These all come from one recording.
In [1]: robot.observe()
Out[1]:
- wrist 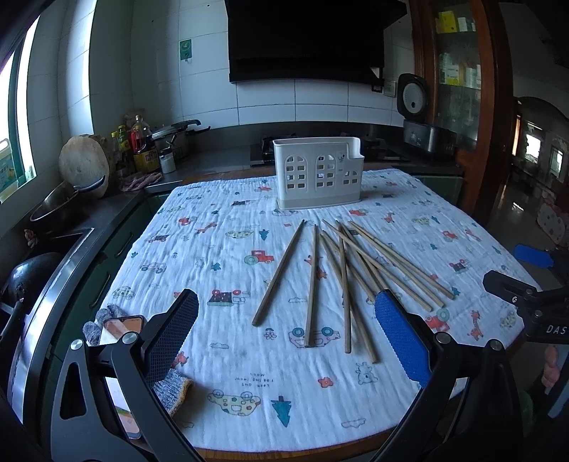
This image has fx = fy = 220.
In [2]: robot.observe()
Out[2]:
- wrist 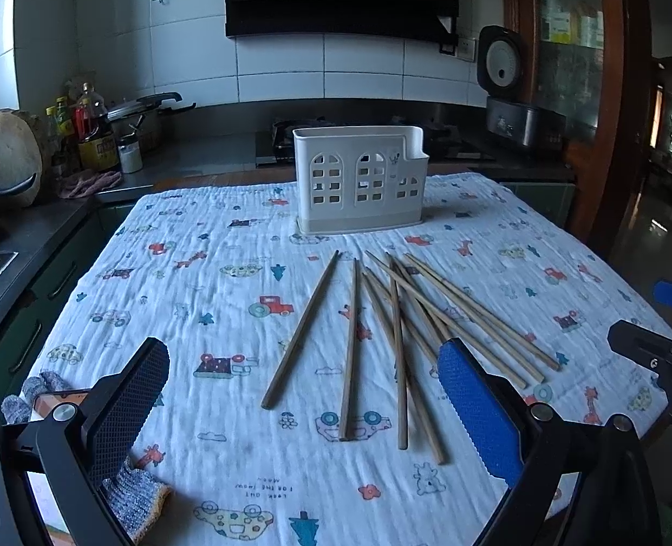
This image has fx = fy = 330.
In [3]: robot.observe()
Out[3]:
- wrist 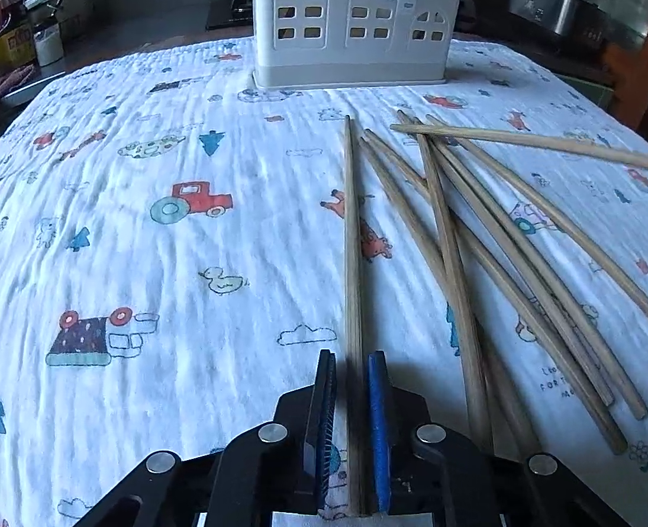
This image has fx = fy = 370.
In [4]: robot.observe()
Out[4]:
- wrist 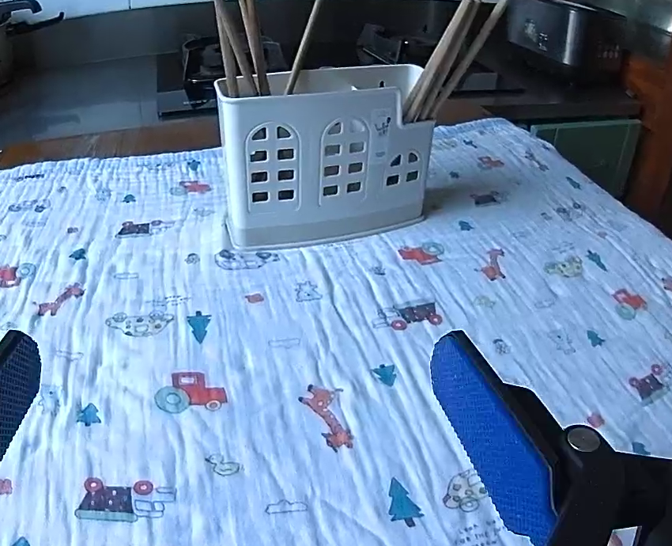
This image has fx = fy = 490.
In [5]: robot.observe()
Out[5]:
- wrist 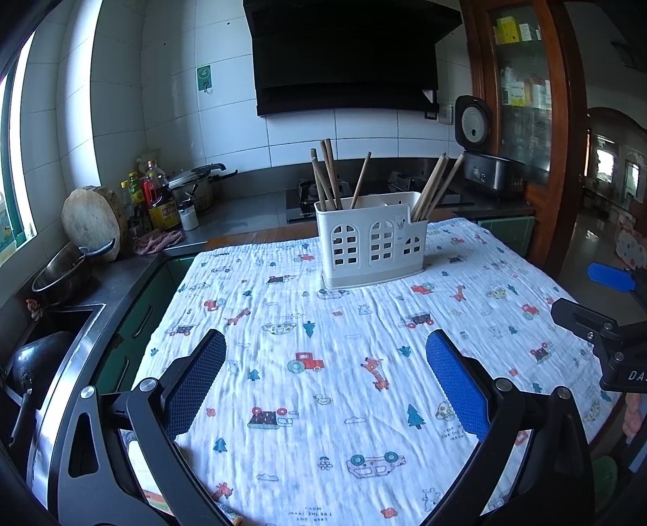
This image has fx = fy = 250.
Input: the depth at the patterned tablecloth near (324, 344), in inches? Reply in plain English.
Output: The patterned tablecloth near (324, 344) is at a depth of 12.8 inches.
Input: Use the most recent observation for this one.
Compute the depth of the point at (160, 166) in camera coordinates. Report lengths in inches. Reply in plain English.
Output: From the lens, the point at (160, 166) is about 39.8 inches away.
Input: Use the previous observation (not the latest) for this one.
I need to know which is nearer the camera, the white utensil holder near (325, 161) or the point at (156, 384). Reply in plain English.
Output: Between the white utensil holder near (325, 161) and the point at (156, 384), the one more in the foreground is the point at (156, 384).
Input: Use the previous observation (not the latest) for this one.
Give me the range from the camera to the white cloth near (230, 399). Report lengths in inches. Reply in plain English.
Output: The white cloth near (230, 399) sits 11.9 inches from the camera.
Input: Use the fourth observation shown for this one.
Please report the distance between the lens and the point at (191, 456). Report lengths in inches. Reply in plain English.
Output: From the lens, the point at (191, 456) is about 10.5 inches away.
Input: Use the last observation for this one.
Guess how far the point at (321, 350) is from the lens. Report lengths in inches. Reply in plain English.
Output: The camera sees the point at (321, 350) at a depth of 12.4 inches.
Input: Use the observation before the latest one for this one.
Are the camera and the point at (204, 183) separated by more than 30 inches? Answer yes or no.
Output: no
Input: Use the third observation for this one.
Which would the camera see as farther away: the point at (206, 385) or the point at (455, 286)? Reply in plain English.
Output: Looking at the point at (206, 385) and the point at (455, 286), the one further back is the point at (455, 286).
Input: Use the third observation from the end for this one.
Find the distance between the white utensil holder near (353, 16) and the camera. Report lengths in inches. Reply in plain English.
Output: The range from the camera to the white utensil holder near (353, 16) is 10.1 inches.
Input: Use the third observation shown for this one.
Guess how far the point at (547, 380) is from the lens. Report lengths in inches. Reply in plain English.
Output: The camera sees the point at (547, 380) at a depth of 4.8 inches.
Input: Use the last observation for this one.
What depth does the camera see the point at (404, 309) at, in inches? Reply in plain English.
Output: The point at (404, 309) lies at roughly 14.5 inches from the camera.
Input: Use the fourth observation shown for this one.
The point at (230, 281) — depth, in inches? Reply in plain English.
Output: The depth at the point at (230, 281) is 15.6 inches.
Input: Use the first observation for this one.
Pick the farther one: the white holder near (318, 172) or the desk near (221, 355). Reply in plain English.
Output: Of the white holder near (318, 172) and the desk near (221, 355), the one with the larger depth is the white holder.
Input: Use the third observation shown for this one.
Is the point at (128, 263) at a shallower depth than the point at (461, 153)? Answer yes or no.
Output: yes
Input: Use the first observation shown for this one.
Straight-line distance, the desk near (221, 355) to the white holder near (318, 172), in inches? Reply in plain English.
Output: From the desk near (221, 355) to the white holder near (318, 172) it is 14.5 inches.
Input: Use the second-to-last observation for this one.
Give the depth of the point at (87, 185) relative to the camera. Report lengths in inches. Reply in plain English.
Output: Measured from the camera, the point at (87, 185) is 19.8 inches away.
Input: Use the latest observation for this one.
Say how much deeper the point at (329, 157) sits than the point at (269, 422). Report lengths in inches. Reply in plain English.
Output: The difference in camera distance, the point at (329, 157) minus the point at (269, 422), is 4.0 inches.
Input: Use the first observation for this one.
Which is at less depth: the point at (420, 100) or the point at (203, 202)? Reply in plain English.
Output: Measured from the camera, the closer of the point at (420, 100) and the point at (203, 202) is the point at (203, 202).
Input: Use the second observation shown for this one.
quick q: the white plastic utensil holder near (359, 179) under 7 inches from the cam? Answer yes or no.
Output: no
